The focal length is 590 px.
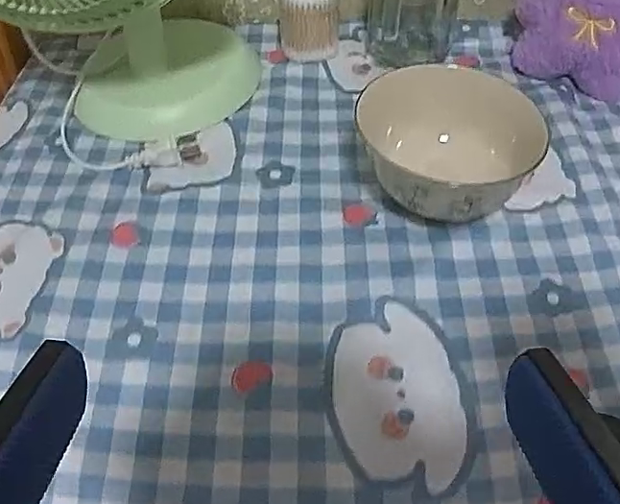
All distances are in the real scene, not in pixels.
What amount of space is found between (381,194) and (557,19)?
237mm

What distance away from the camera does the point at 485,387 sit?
322 mm

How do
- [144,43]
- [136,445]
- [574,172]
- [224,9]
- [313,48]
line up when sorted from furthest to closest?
1. [224,9]
2. [313,48]
3. [144,43]
4. [574,172]
5. [136,445]

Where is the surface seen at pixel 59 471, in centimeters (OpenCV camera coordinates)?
(-13.5, 12.3, 28.7)

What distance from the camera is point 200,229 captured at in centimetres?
39.9

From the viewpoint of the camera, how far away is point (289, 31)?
509 millimetres

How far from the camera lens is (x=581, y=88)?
1.627 feet

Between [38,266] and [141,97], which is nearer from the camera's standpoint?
[38,266]

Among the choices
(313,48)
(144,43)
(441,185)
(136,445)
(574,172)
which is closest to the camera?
(136,445)

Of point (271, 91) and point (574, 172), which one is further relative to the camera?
point (271, 91)

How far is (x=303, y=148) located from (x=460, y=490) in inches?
10.91

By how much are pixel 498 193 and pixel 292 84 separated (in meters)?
0.236

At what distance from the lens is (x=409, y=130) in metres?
0.404

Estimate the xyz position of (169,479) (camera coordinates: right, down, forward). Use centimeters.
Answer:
(-7.2, 12.1, 28.9)

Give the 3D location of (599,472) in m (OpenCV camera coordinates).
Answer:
(0.042, 0.033, 0.075)

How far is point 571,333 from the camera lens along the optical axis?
13.46 inches

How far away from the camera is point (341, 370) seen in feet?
1.087

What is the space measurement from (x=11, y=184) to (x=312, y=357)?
0.279m

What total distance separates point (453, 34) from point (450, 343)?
353 millimetres

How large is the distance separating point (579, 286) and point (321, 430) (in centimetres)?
19.3

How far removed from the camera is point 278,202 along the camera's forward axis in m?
0.416

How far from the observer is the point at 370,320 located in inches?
13.80

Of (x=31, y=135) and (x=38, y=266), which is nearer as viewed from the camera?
(x=38, y=266)
